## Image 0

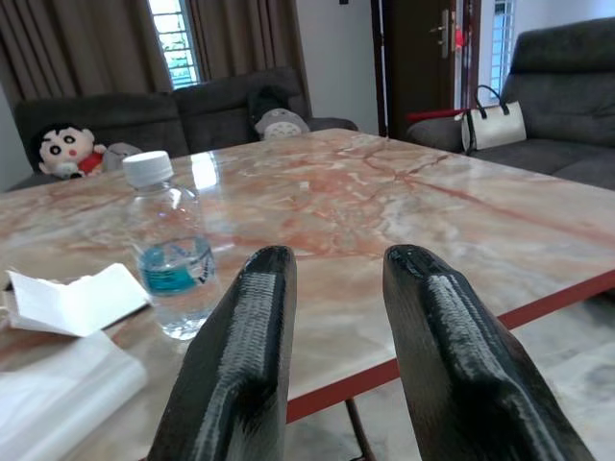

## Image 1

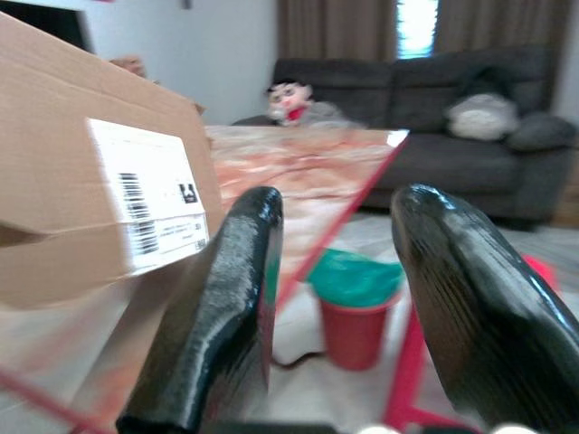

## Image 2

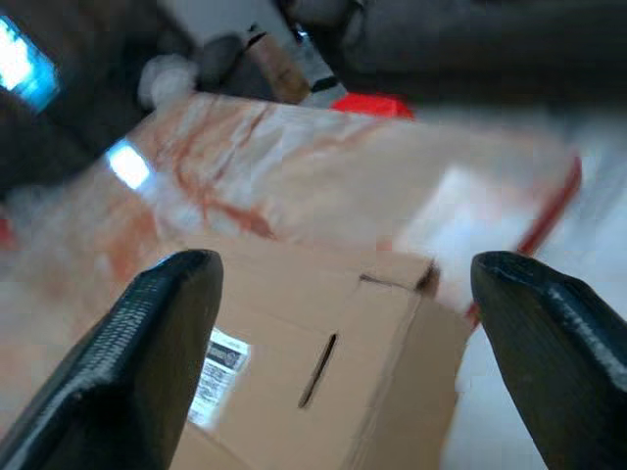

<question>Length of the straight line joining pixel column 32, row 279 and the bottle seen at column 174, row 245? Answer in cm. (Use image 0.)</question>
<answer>15.9</answer>
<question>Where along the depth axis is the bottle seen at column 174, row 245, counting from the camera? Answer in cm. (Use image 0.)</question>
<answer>25.4</answer>
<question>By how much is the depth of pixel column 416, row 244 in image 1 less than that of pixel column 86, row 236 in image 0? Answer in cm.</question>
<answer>43.3</answer>
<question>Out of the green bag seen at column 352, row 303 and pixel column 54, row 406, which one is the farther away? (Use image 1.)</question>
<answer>green bag seen at column 352, row 303</answer>
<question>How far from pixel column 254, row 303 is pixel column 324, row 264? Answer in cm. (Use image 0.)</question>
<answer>29.2</answer>
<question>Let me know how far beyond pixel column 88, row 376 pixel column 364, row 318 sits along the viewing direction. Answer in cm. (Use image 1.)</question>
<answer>66.2</answer>
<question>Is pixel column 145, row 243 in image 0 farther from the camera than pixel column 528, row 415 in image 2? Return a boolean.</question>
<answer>True</answer>
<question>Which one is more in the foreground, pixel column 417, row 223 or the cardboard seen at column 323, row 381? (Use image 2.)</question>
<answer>cardboard seen at column 323, row 381</answer>
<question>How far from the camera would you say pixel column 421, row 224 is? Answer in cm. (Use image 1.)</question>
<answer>7.6</answer>
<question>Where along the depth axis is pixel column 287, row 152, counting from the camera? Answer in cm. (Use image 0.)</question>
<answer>82.8</answer>
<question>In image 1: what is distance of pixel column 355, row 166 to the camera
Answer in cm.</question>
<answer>59.5</answer>
